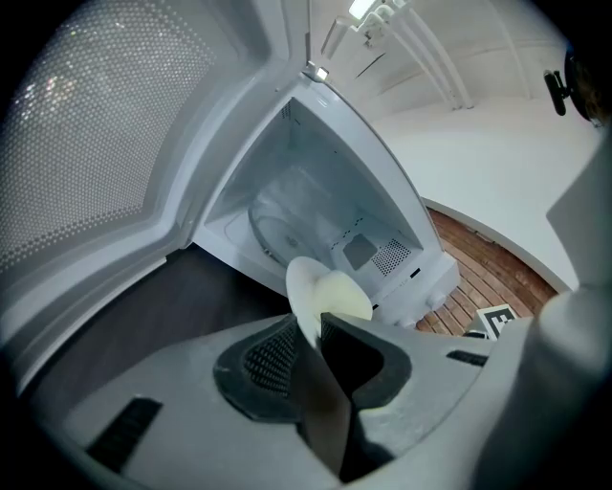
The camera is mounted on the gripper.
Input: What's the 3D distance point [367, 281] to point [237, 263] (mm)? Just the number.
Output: 234
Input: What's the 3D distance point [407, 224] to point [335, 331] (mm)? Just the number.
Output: 180
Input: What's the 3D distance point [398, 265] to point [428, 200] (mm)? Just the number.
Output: 912
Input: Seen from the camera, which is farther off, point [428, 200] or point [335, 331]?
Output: point [428, 200]
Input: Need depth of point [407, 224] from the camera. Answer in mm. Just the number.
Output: 182
